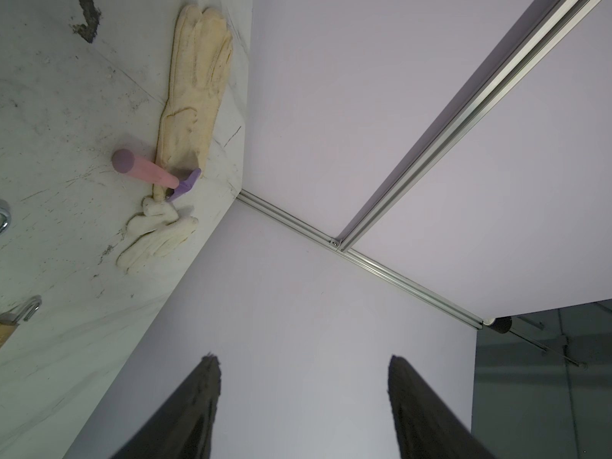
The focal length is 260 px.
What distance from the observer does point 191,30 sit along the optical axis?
28.9cm

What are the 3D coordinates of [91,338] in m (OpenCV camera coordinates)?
(-0.337, 0.160, 0.409)

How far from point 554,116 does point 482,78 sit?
0.11m

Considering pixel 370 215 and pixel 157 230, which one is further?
pixel 370 215

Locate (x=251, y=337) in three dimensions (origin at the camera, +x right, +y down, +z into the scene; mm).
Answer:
(-155, 285, 736)

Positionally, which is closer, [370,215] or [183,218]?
[183,218]

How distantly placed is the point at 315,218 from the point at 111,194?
59.2 centimetres

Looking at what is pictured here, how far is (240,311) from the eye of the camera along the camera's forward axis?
75.3 centimetres

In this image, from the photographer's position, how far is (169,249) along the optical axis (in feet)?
1.64

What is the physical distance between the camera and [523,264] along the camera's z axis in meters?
0.62

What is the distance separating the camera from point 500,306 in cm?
80.2

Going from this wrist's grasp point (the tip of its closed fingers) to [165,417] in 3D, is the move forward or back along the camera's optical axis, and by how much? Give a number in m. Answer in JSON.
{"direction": "back", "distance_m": 0.026}

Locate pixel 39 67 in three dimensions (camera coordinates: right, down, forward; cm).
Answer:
(-19.1, -10.8, 18.4)

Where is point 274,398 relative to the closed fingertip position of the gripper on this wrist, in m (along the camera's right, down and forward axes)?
(-0.083, 0.371, 0.600)

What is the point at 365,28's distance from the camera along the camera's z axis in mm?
391

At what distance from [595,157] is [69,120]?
66.7 cm

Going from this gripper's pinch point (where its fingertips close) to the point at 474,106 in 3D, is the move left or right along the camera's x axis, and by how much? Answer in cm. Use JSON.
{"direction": "right", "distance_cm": 26.1}

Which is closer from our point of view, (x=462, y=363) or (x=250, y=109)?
(x=250, y=109)

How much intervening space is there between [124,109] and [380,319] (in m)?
0.82

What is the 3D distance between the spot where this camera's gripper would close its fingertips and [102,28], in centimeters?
29.0

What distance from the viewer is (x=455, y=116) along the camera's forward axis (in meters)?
0.42

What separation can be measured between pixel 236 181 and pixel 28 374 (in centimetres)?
54.2

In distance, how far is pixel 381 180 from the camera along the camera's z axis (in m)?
0.61

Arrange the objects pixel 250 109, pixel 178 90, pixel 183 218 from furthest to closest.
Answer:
pixel 250 109, pixel 183 218, pixel 178 90

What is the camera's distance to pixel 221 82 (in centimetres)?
40.0

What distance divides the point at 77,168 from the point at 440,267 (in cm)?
82.4

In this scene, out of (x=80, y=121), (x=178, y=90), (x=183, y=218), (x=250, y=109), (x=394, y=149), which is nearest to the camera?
(x=80, y=121)
